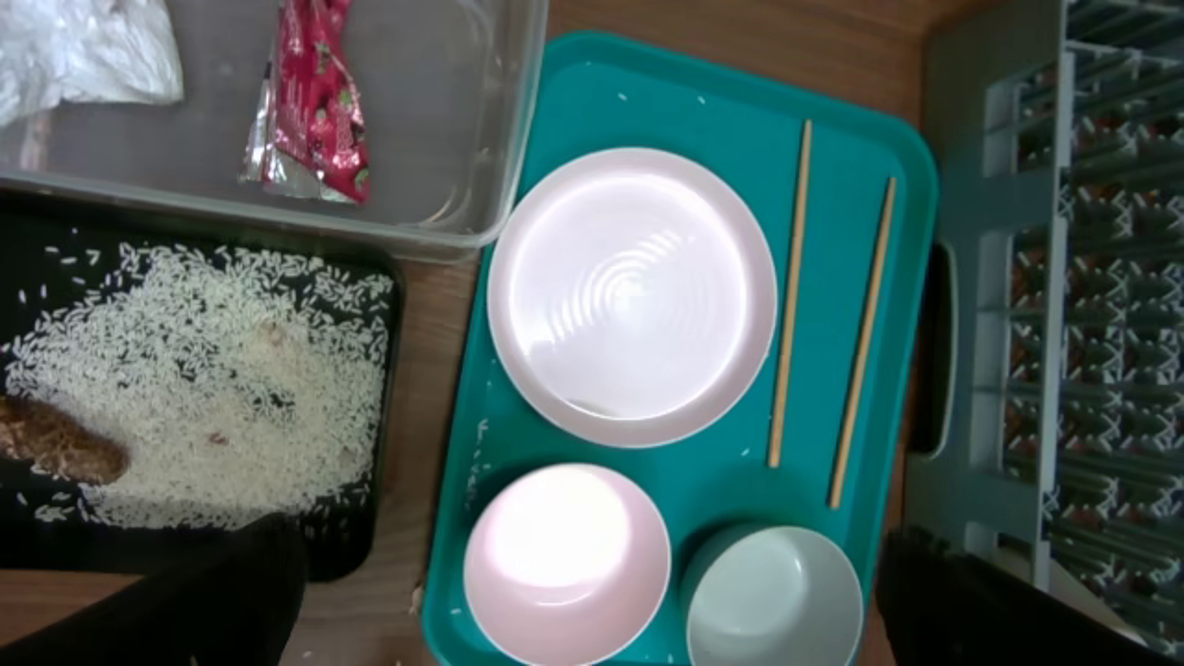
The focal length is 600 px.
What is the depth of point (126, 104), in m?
0.325
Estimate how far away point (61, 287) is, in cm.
32.5
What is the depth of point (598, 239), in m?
0.383
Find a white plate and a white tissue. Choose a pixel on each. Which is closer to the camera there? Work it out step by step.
White plate: at (635, 278), depth ≈ 39.0 cm
White tissue: at (87, 49), depth ≈ 29.8 cm
Depths: 29.8 < 39.0
Closer: white tissue
